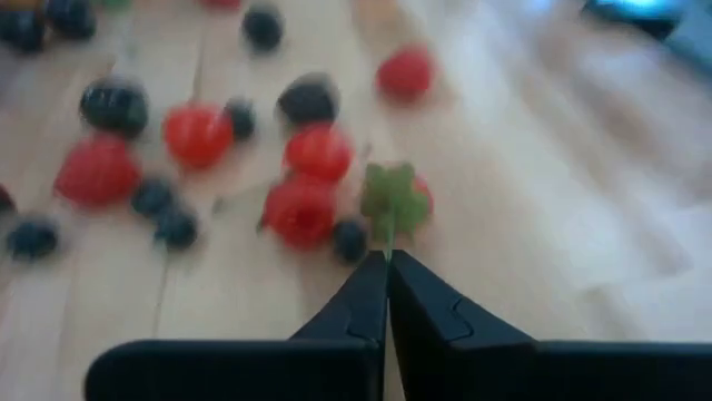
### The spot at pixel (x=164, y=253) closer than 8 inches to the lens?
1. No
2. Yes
2

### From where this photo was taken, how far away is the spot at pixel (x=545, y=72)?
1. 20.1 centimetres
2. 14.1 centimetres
1

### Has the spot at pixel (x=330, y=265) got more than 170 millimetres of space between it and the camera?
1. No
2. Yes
1

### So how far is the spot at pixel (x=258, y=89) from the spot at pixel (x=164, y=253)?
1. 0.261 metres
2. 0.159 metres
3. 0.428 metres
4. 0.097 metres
4

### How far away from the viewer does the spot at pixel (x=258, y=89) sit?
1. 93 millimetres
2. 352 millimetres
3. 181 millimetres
3

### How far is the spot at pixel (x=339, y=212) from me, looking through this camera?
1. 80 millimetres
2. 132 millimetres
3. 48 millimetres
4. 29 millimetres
2

